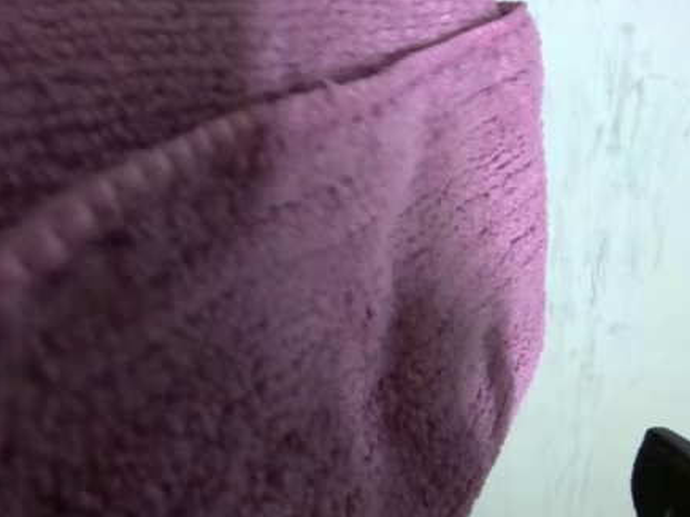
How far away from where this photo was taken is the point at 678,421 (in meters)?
0.444

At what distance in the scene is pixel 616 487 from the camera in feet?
1.727

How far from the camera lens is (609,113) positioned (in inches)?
12.93

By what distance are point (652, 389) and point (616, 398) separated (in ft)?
0.116

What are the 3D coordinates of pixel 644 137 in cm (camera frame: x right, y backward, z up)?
(20.0, -32.6, 8.1)

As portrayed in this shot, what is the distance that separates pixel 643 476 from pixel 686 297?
1.178ft

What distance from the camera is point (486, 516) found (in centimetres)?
65.8

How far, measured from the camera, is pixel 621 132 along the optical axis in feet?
1.089

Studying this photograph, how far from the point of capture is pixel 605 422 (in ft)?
1.584

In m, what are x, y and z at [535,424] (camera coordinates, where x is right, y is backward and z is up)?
(0.201, -0.522, -0.175)

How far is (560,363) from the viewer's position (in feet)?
1.521

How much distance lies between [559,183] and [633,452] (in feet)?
1.014

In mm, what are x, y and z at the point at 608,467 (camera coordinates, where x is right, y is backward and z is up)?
(279, -515, -222)

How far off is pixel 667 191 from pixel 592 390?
215mm

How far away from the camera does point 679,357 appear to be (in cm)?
40.7

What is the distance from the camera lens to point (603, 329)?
424mm

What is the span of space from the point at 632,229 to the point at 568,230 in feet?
0.149
